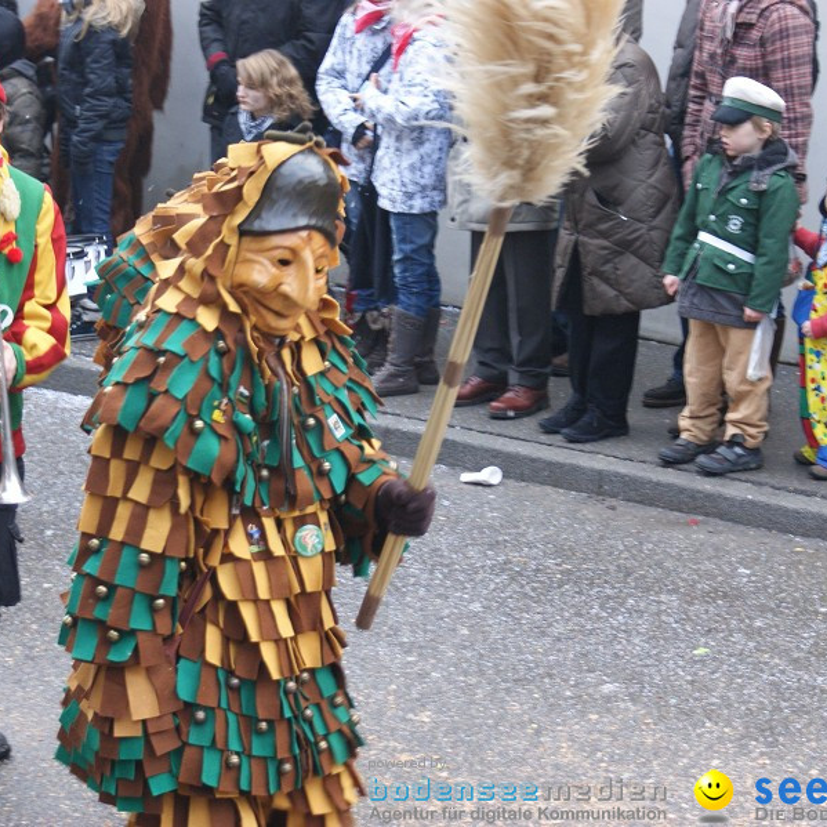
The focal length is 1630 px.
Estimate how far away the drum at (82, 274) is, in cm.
875.0
